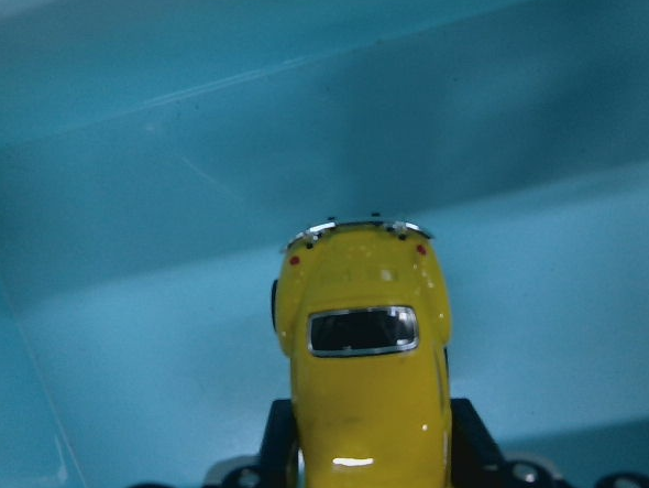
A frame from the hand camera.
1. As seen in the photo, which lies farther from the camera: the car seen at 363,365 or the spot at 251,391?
the spot at 251,391
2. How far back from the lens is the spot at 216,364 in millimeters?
about 205 millimetres
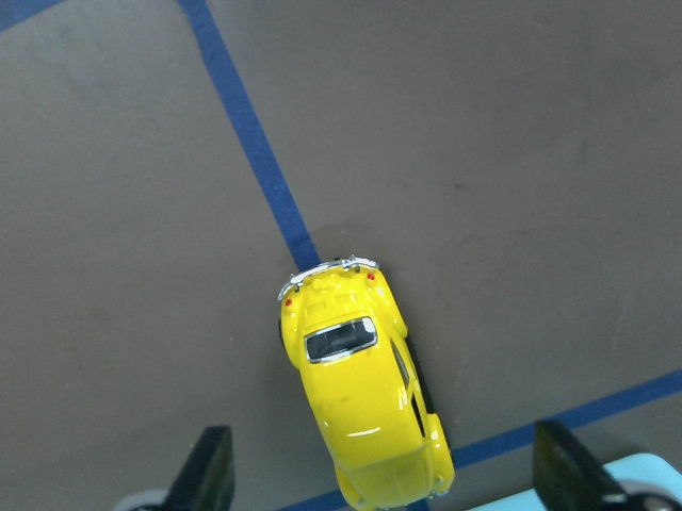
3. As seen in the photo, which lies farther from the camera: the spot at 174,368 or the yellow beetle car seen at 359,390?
the spot at 174,368
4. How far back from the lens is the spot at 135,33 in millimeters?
about 182 millimetres
